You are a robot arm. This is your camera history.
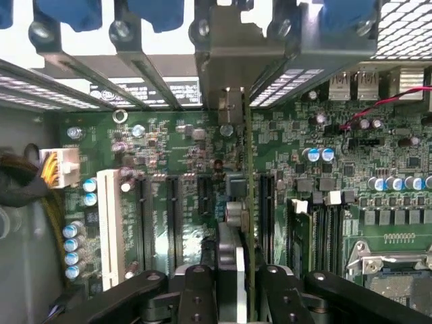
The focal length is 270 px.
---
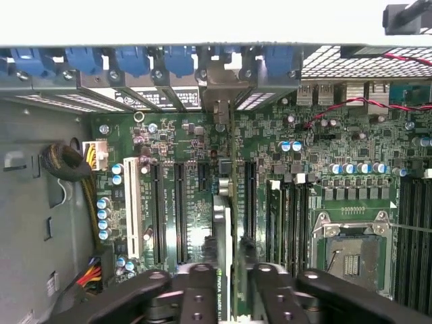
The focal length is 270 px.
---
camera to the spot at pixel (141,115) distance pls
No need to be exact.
23 cm
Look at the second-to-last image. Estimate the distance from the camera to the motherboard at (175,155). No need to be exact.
18 cm
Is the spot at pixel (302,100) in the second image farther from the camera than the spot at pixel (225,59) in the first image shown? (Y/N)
Y
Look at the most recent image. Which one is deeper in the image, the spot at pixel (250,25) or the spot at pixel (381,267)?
The spot at pixel (381,267)
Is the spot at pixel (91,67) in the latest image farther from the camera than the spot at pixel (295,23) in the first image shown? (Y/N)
Y
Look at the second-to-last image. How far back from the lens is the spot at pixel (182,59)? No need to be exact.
8 cm
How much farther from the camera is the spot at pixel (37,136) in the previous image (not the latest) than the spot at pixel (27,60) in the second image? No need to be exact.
5 cm
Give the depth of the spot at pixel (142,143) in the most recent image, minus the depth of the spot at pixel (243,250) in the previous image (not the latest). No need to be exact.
11 cm
